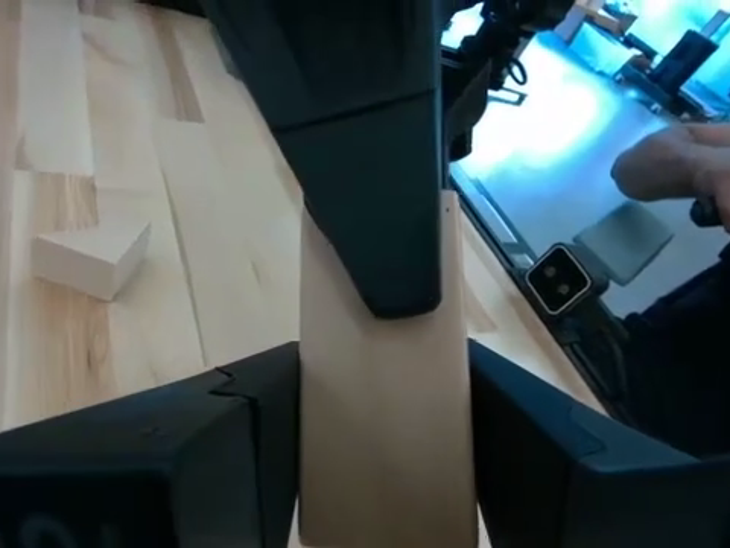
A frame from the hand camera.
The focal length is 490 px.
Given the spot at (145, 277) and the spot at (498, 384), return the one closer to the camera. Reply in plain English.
Of the spot at (145, 277) and the spot at (498, 384), the camera is closer to the spot at (498, 384).

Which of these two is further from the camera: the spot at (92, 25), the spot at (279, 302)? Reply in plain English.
Of the spot at (92, 25) and the spot at (279, 302), the one farther from the camera is the spot at (92, 25).

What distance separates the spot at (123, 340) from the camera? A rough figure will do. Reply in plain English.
Looking through the camera, the spot at (123, 340) is about 241mm away.

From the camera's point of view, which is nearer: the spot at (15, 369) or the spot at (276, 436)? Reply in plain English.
The spot at (15, 369) and the spot at (276, 436) differ in depth, and the closer of them is the spot at (276, 436).

